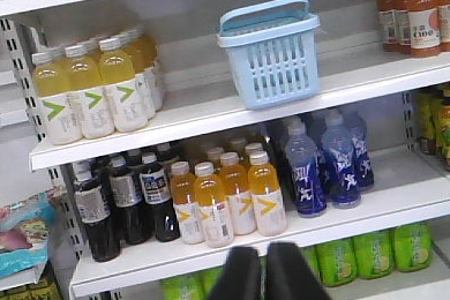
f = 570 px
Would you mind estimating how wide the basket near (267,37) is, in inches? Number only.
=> 6.6
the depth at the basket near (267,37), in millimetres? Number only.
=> 1055
